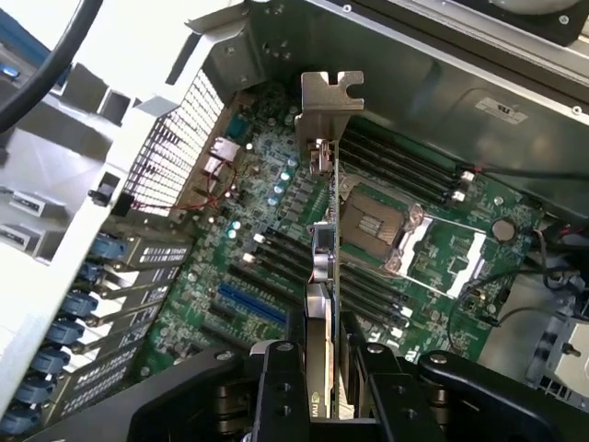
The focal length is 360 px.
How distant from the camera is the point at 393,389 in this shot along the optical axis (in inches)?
3.32

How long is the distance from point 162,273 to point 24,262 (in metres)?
0.183

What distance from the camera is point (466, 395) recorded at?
93mm

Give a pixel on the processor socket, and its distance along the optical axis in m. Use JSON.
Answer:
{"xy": [374, 221], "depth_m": 0.341}

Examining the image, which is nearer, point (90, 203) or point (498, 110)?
point (90, 203)

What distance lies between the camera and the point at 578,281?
327mm

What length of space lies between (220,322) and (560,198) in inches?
12.60

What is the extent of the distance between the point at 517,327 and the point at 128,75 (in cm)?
47.4

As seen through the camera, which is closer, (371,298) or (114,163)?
(114,163)

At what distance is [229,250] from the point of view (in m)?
0.349

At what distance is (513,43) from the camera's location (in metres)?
0.366

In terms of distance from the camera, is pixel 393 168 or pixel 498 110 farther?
pixel 393 168

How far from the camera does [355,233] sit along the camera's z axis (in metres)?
0.340

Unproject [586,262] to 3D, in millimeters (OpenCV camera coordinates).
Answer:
(262, 34, 320)

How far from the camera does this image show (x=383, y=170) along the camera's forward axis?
34.4 cm

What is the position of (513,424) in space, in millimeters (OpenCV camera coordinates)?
(50, 46, 82)

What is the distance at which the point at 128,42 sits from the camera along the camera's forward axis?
39.6 cm

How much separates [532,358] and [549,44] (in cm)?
31.2

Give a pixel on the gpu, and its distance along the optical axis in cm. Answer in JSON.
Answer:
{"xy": [324, 263], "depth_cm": 15.6}

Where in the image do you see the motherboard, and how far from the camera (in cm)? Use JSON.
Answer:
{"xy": [266, 230], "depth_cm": 33.2}
